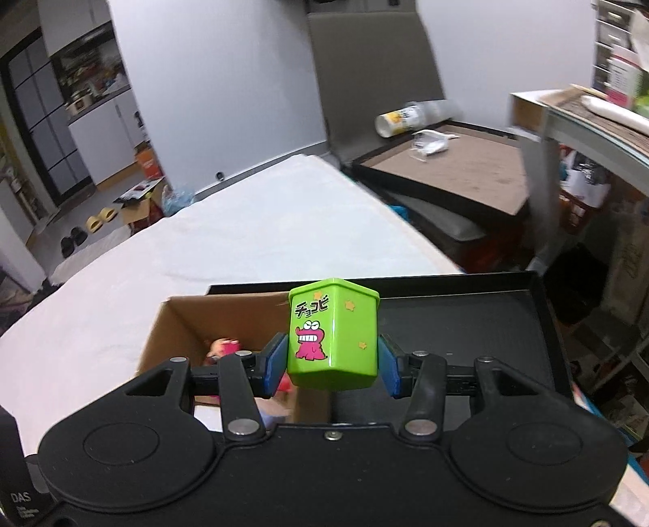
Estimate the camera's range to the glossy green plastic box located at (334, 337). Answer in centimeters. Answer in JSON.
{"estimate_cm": 12.0}

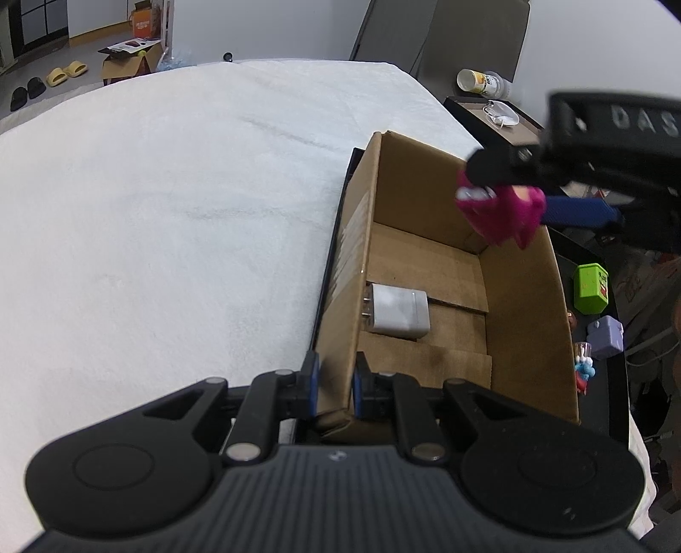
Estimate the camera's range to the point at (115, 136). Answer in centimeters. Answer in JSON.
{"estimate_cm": 27.5}

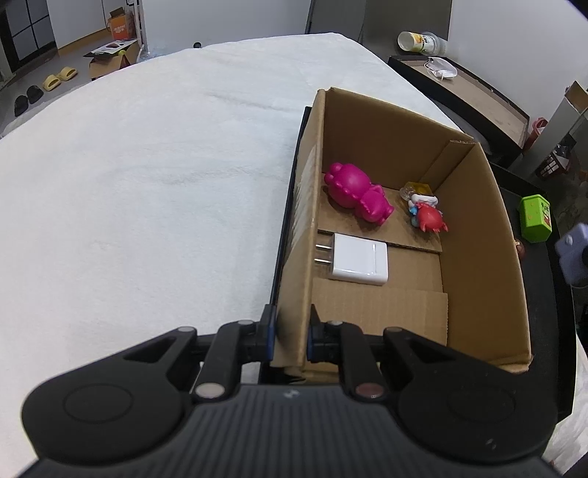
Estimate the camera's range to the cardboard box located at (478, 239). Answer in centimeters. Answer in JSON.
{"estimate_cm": 18.2}

